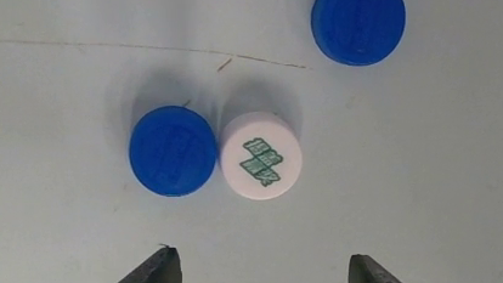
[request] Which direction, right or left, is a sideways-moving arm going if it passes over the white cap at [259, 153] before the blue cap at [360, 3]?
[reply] right
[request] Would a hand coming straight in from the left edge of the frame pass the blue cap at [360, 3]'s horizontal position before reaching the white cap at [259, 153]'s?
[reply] no
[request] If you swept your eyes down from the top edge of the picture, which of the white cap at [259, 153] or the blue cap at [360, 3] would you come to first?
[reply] the blue cap
